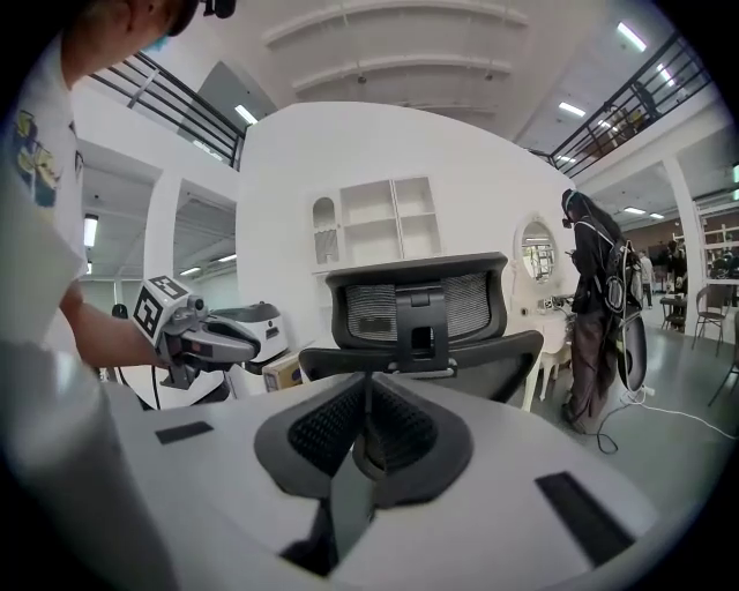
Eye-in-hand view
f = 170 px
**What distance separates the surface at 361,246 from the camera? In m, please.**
1.477

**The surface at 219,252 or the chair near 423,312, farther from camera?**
surface at 219,252

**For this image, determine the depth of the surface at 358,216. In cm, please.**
148.4

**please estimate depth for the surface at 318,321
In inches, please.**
60.1

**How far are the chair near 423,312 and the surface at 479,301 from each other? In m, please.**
0.149

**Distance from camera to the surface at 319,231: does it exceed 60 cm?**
yes

